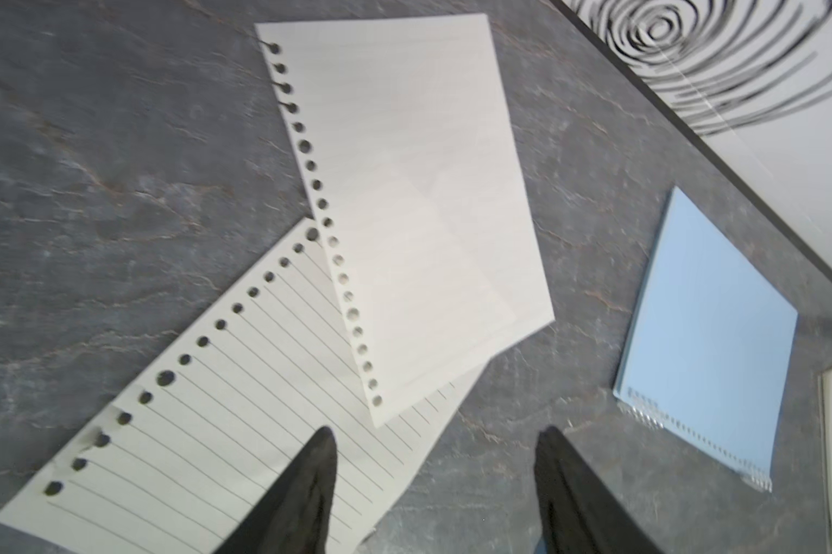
**Imagine looking back at the camera from the far side of the scene. Would the lined page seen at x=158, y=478 be on your right or left compared to the light-blue notebook?**
right

**If the next step is backing off from the lined page, which way, right or left in the camera image, should the gripper head?**
right

**If the lens is focused on the lined page, should I tell the photographer to turn the focus nearer or farther to sharpen the light-blue notebook?**
farther

**If a ripple spread out evenly in all directions from the camera, which object would it pass second, the light-blue notebook or the lined page?**
the light-blue notebook

**Reading the camera's view from left to right, is the gripper reached after the light-blue notebook?**
no

